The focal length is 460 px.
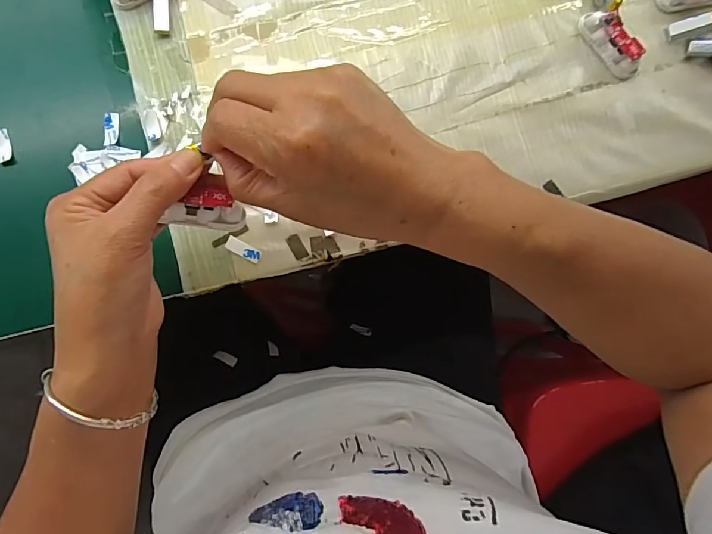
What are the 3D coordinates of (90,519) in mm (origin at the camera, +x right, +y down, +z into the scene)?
(-152, 142, 254)

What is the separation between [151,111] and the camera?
1.066 feet

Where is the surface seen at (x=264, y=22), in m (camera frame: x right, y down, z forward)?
(-0.075, -0.198, 0.347)

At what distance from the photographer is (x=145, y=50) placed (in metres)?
0.328

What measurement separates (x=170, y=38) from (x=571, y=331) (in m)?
0.348

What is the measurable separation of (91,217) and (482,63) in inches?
12.61

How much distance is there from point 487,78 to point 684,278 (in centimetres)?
20.9

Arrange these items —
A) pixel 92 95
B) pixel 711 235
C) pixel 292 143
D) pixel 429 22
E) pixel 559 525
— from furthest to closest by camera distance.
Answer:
pixel 711 235 → pixel 429 22 → pixel 92 95 → pixel 559 525 → pixel 292 143

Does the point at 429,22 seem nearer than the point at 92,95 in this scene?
No

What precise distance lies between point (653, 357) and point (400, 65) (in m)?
0.262

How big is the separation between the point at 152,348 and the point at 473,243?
0.619 feet

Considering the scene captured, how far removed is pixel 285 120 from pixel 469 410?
1.200 ft

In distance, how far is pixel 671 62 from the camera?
0.412 meters

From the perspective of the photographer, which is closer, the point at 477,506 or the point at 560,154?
the point at 477,506

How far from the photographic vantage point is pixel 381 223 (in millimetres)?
222

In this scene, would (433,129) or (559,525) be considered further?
(433,129)

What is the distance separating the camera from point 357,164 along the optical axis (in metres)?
0.197

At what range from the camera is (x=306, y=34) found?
353mm

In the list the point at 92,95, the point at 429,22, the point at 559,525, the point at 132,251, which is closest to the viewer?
the point at 132,251

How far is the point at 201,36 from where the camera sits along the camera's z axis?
336 mm

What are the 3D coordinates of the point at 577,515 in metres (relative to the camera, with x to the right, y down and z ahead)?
(0.283, 0.320, 0.666)

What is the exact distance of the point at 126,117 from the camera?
1.065ft

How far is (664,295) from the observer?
0.851 ft
